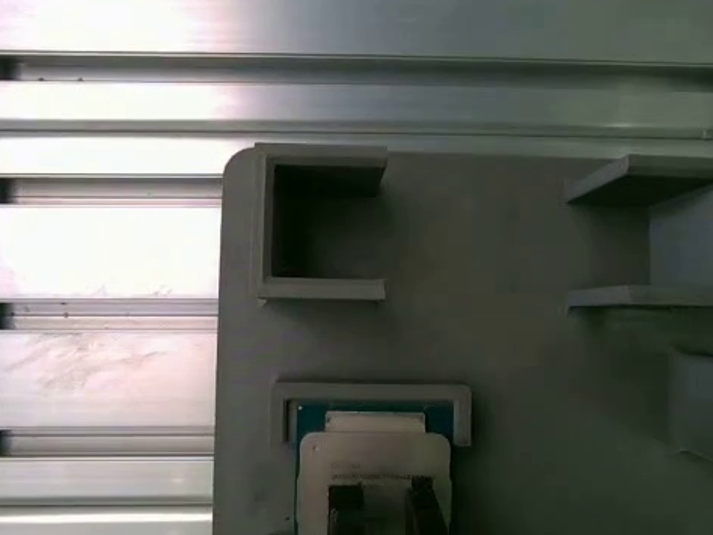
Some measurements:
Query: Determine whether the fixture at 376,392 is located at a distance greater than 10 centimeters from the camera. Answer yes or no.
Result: Yes
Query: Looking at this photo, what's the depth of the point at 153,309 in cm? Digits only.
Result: 19
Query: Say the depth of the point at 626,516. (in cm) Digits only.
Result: 19
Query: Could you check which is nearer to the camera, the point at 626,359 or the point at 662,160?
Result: point at 662,160
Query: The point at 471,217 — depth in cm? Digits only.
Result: 19
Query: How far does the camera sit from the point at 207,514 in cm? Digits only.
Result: 19
